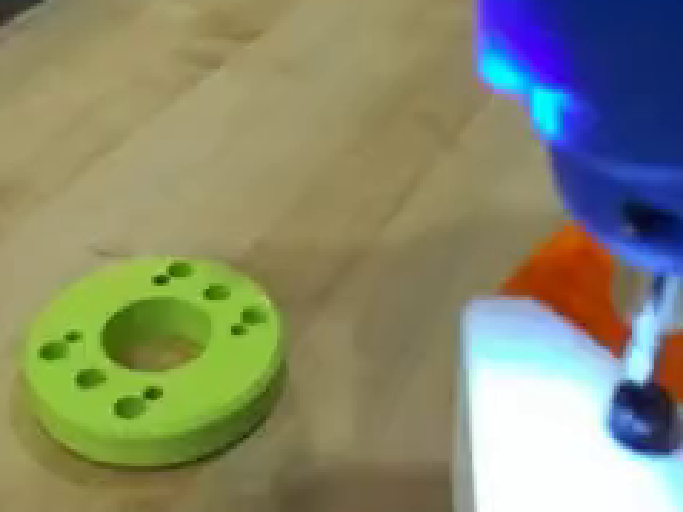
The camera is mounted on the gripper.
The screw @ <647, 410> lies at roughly 9.2 cm from the camera.
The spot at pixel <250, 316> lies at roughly 38.5 cm from the camera.
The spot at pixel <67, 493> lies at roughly 34.5 cm from the camera.
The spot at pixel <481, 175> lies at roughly 48.2 cm from the camera.
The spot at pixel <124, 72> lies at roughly 54.1 cm from the camera.
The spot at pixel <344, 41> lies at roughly 57.6 cm from the camera.
